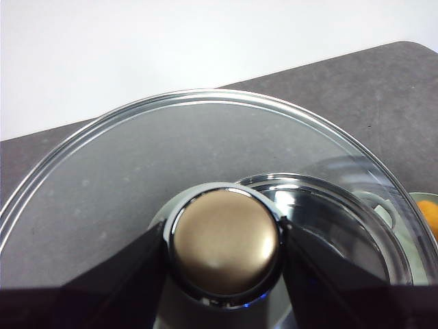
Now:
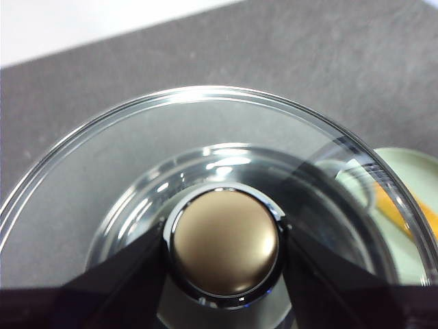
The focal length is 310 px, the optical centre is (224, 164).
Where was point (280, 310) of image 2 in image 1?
moved
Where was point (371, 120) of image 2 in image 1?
[409, 169]
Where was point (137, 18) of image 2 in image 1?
[212, 82]
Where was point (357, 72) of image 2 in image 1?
[397, 129]
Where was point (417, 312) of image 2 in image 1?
on the gripper
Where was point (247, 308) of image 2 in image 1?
moved
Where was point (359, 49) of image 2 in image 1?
[400, 110]
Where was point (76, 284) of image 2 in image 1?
on the gripper
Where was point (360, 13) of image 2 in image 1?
[402, 79]
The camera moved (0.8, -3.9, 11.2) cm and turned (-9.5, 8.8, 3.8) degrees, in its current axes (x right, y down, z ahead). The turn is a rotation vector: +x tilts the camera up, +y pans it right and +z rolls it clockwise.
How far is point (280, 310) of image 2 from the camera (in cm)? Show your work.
In image 1: it moved, so can't triangulate
Depth by eye ~ 12.5 cm
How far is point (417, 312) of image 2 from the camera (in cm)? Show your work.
In image 1: it moves with the camera, so can't triangulate
Depth by eye ~ 5.2 cm
